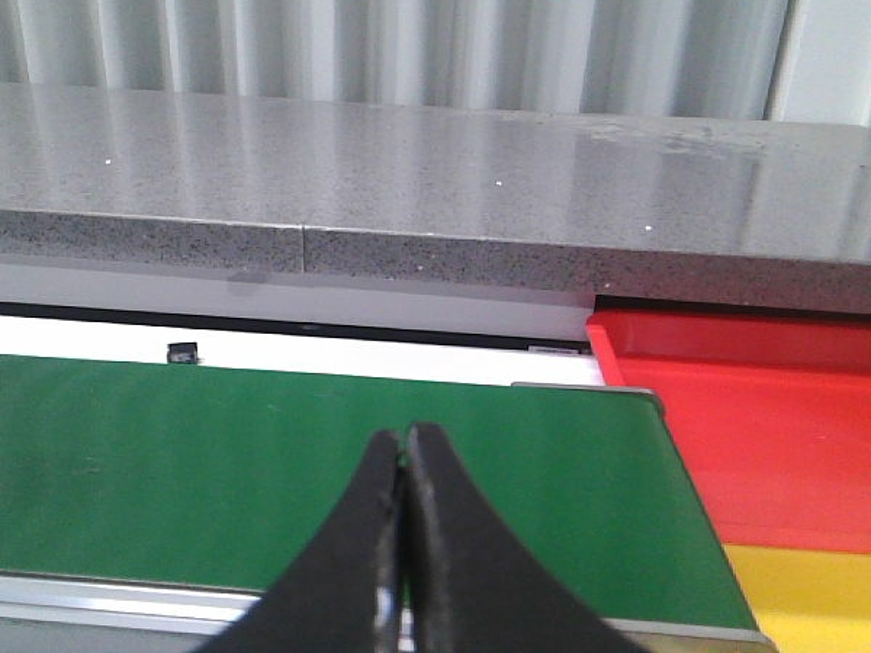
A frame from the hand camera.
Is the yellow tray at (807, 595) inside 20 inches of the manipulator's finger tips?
yes
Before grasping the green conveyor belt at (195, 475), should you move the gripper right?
no
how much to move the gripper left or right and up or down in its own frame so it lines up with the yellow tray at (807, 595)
18.3 centimetres right, then 17.9 centimetres down
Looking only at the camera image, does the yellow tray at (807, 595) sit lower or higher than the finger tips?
lower
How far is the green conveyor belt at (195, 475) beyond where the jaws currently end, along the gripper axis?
16.3 centimetres
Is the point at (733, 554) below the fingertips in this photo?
yes
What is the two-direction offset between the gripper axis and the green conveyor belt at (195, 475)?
9.3 centimetres left, then 11.3 centimetres down
